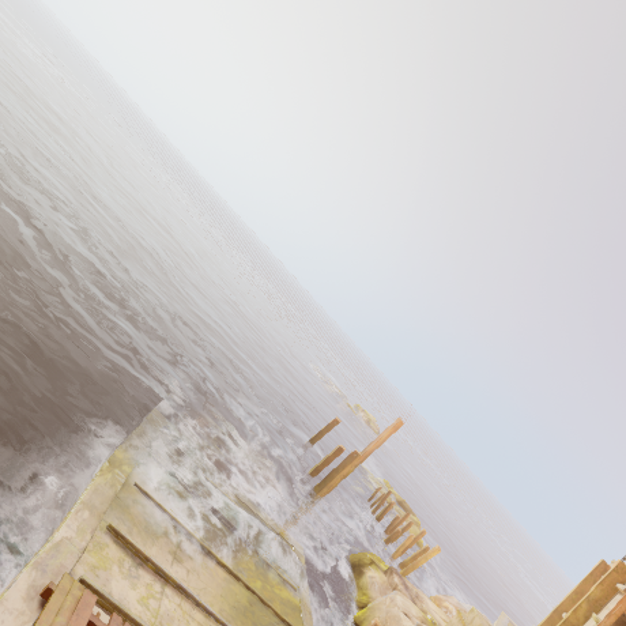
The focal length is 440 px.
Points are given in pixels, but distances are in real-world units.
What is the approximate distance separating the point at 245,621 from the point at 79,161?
38.8 metres

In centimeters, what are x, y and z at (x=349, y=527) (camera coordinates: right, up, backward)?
(210, -1146, -2399)

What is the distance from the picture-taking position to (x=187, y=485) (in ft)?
42.5

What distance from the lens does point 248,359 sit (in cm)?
3407

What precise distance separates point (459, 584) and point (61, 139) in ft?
163

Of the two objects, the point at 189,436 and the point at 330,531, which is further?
the point at 330,531

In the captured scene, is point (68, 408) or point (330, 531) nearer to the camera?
point (68, 408)

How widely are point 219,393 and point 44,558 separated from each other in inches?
622

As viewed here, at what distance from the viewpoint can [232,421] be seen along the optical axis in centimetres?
2187

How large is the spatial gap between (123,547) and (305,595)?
263 inches

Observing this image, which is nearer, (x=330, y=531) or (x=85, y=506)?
(x=85, y=506)

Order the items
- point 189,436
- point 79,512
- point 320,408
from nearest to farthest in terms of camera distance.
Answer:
point 79,512, point 189,436, point 320,408

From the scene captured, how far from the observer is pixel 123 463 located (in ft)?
36.4

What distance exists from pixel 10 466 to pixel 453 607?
1802 centimetres

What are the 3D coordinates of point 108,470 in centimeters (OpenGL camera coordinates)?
(-445, -345, -1043)

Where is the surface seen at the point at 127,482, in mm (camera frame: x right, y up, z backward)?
(-4165, -3847, -10750)

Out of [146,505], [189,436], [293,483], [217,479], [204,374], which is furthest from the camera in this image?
[204,374]

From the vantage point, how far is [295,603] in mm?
12674

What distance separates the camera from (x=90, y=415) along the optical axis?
13.4m

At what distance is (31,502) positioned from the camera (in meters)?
9.05

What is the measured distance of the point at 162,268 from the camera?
1328 inches

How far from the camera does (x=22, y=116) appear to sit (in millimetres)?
33906

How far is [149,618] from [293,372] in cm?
3800
